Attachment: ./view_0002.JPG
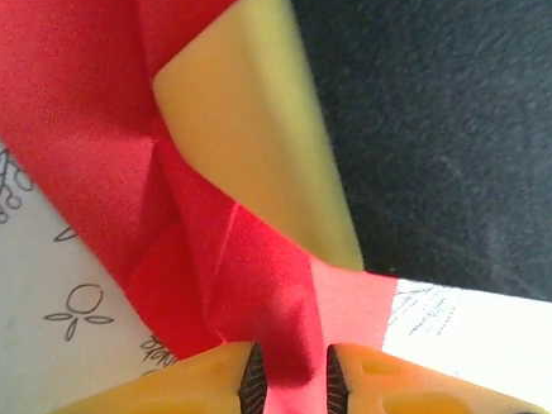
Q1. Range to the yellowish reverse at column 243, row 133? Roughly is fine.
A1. 0.06 meters

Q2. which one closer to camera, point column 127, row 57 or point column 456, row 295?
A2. point column 127, row 57

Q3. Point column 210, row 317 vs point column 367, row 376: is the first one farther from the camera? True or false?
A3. true

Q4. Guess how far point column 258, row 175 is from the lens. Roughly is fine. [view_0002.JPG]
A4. 0.06 meters

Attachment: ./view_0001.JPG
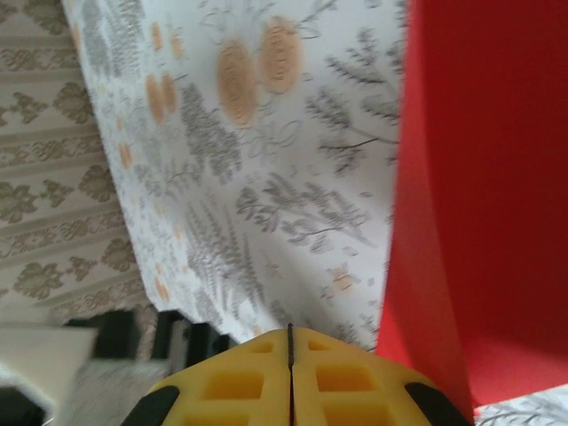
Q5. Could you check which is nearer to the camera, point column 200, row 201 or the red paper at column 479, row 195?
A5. the red paper at column 479, row 195

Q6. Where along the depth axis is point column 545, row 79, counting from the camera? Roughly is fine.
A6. 0.07 meters

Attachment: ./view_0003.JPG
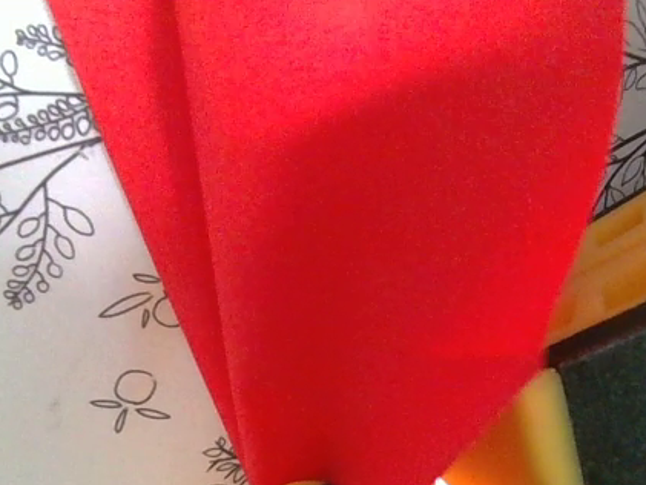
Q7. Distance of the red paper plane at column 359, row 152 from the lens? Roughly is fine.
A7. 0.08 meters

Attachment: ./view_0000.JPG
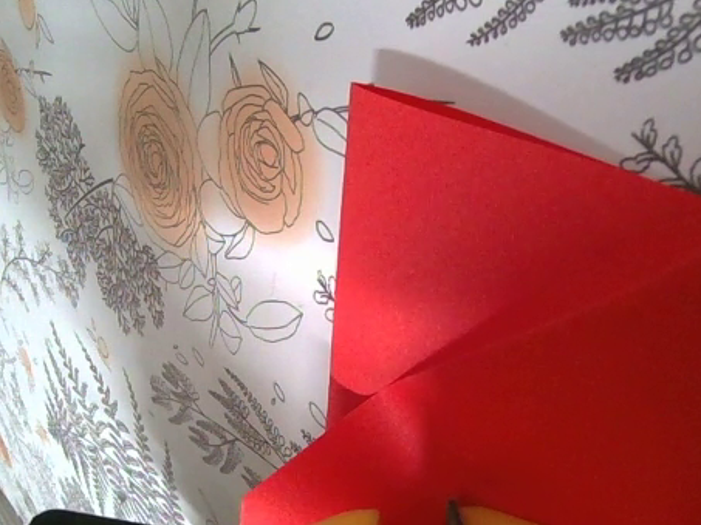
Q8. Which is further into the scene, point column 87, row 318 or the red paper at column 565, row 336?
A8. point column 87, row 318

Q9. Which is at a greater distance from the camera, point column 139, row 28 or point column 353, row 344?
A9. point column 139, row 28

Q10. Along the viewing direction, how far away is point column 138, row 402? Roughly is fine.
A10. 0.19 meters

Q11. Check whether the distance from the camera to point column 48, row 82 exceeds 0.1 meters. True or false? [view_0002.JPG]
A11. false

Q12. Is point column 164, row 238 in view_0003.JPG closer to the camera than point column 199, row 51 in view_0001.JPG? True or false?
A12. true

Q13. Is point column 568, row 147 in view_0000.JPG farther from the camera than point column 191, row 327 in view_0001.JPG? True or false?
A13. false

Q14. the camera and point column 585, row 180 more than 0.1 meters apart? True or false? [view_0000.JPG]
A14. false

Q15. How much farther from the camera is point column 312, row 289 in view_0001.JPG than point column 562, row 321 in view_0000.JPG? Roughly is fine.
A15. 0.11 meters

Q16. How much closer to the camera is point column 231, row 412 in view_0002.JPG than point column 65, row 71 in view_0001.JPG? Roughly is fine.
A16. 0.51 meters

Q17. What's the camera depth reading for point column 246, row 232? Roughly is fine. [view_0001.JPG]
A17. 0.22 meters

